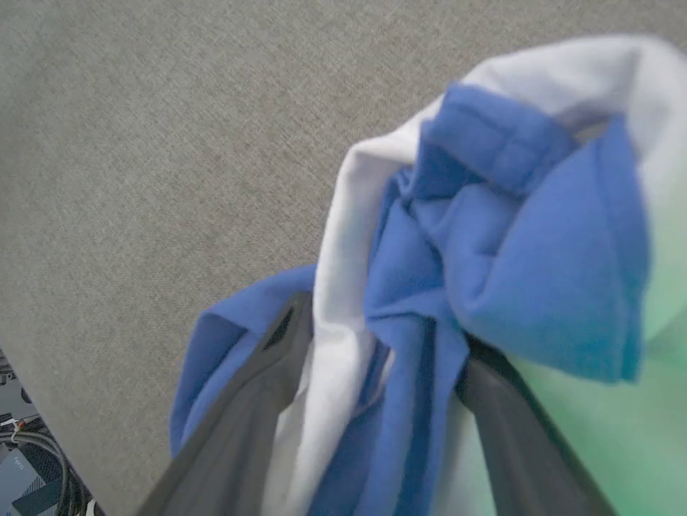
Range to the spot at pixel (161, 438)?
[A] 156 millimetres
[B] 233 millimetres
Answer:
A
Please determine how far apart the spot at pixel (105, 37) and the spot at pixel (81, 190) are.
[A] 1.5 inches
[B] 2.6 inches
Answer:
B
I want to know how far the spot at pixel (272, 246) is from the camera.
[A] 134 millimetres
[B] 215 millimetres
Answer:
A
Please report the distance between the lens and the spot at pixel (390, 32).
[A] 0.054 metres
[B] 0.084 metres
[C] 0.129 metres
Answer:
C
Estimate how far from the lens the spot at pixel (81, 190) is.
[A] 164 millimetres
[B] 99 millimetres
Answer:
A
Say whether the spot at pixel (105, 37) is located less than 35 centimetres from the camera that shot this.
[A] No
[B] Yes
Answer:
B
